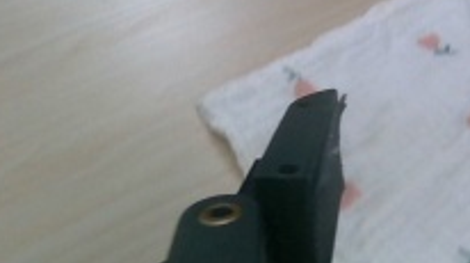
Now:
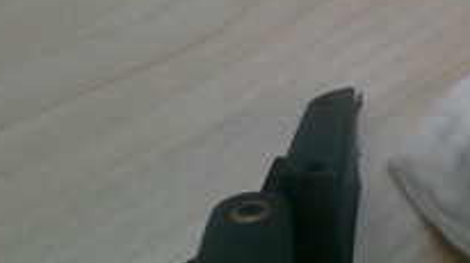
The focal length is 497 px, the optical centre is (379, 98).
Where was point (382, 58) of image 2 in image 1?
hidden
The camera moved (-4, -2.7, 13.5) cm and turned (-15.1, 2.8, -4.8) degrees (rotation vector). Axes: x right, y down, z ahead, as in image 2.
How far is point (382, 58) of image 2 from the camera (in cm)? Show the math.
Match in image 1: hidden, so can't triangulate
Estimated depth ≈ 13.1 cm
